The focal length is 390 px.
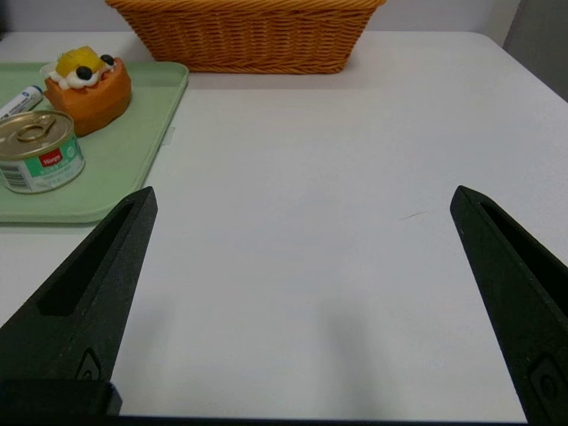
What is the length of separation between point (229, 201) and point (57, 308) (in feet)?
0.668

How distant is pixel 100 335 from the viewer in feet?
0.253

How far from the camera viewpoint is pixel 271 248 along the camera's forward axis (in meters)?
0.243

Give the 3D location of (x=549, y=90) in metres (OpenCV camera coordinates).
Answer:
(0.278, -0.128, 0.410)

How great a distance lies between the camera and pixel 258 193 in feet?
0.928

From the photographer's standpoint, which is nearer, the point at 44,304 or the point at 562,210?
the point at 44,304

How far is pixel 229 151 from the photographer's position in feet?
1.066

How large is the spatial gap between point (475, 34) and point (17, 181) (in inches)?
22.94

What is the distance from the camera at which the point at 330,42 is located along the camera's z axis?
1.370ft

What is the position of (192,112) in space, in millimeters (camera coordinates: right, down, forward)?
(-90, -99, 375)

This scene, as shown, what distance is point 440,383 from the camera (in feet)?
0.592

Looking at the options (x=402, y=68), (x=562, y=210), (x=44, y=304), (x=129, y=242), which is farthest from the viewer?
(x=402, y=68)

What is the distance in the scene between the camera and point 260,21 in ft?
1.296

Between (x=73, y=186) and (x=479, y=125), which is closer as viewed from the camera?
(x=73, y=186)

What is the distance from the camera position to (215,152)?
12.73 inches

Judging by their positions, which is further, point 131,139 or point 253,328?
point 131,139

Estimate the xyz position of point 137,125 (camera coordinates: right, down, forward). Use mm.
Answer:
(-137, -82, 353)

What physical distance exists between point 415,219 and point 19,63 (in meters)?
0.472

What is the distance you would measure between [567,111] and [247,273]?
35.8 cm

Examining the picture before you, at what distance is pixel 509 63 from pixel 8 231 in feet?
1.783

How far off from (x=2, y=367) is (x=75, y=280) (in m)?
0.024

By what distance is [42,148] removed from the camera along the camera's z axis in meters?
0.263

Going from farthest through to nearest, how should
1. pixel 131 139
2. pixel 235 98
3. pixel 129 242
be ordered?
pixel 235 98 → pixel 131 139 → pixel 129 242
